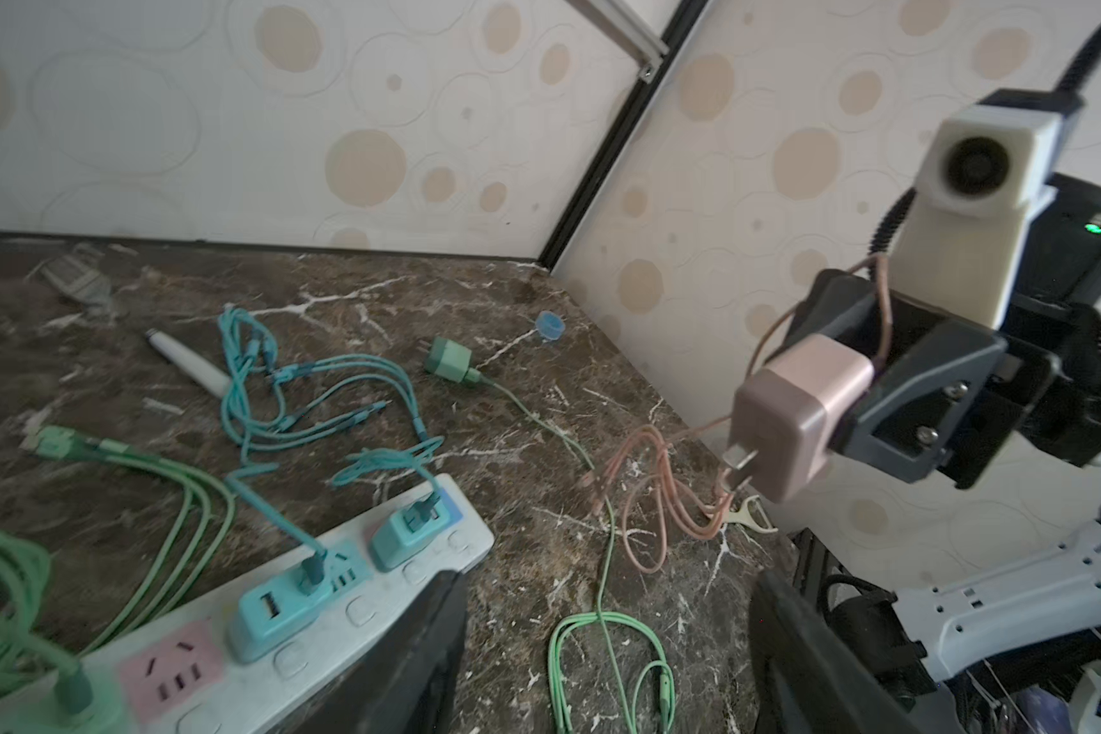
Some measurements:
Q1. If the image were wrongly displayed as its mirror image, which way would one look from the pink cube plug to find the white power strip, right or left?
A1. Right

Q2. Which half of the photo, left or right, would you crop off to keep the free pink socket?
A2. Right

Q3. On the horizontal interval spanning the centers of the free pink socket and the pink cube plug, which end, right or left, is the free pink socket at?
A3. Left

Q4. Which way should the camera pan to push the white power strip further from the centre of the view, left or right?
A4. Right

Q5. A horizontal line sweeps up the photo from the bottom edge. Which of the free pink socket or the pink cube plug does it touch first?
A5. The free pink socket

